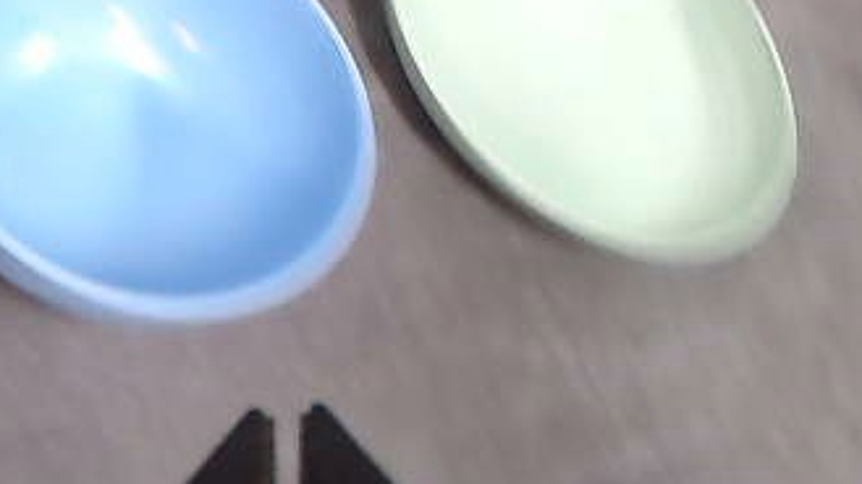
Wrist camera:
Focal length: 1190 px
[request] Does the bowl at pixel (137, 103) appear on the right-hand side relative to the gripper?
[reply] no
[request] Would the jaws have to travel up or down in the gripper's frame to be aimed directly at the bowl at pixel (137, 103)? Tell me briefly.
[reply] Go down.
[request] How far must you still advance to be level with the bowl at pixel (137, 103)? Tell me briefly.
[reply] Roughly 0.260m.
